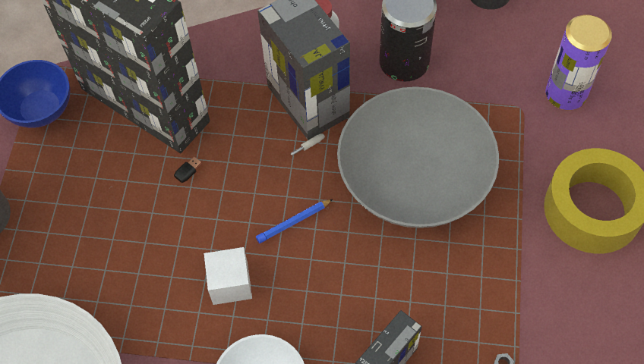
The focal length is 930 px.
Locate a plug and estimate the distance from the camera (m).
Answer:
(309,143), 1.161 m

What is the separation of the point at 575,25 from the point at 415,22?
0.186 metres

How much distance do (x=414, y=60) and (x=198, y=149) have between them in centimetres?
29.4

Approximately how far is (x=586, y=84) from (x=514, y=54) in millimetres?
128

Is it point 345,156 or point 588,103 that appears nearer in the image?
point 345,156

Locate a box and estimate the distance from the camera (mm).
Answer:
(306,64), 1035 mm

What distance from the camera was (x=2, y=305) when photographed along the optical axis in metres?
1.038

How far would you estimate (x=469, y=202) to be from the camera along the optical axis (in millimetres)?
1090

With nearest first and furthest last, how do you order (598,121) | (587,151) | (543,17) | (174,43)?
(174,43) < (587,151) < (598,121) < (543,17)

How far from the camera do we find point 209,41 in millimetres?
1253

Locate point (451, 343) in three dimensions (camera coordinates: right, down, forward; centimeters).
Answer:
(14.5, 18.2, 104.3)

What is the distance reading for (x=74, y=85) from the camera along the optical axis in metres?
1.222

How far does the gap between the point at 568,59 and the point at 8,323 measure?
0.716 meters

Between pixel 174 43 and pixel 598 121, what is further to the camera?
pixel 598 121

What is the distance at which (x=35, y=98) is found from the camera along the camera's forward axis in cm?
120.9

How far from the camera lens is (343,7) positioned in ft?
4.182

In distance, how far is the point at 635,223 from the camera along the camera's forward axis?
1057mm

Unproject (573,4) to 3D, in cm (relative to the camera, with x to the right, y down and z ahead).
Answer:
(34.3, -24.3, 126.7)

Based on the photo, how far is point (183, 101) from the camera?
1.102 meters
